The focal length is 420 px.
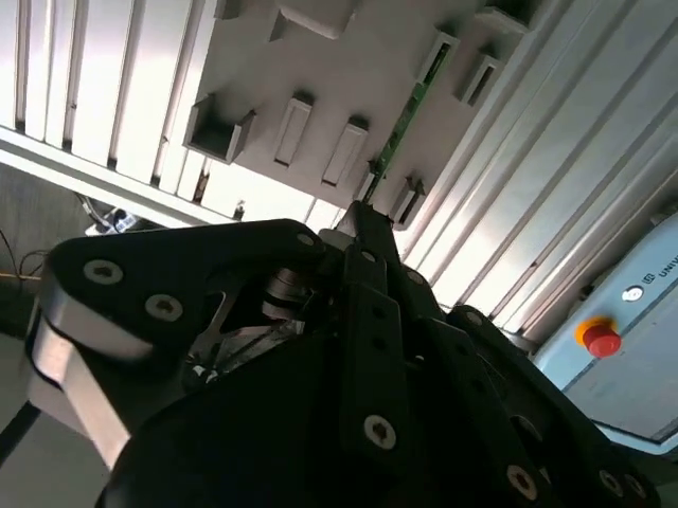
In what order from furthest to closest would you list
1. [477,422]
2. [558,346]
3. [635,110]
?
1. [558,346]
2. [635,110]
3. [477,422]

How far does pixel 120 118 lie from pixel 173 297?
1.107 ft

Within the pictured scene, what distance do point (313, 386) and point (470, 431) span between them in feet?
0.096

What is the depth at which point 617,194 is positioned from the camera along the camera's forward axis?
1.186 feet

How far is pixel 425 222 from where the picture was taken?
0.388m

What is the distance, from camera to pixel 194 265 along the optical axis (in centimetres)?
8.8

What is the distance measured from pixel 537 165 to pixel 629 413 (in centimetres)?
31.3

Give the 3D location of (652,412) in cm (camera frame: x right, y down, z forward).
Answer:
(34.5, 17.8, 45.5)

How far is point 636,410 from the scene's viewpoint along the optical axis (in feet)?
1.490

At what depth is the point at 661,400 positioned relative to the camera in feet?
1.459

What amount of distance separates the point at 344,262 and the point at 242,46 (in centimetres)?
25.7

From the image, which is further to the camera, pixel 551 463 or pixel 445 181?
pixel 445 181

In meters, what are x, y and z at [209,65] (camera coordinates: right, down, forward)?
(-0.098, -0.142, 0.319)

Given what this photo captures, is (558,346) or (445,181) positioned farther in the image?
(558,346)

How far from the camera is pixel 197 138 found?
319mm

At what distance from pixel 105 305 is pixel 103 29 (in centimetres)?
33.4

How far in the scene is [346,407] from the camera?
0.221ft

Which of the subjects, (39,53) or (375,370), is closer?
(375,370)

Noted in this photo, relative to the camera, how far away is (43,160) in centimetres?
37.8

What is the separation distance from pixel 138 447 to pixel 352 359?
0.124 feet

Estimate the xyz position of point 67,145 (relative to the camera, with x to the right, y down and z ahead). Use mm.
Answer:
(-241, -94, 371)

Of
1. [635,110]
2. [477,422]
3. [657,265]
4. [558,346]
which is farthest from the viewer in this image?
[558,346]

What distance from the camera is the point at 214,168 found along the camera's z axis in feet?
1.214
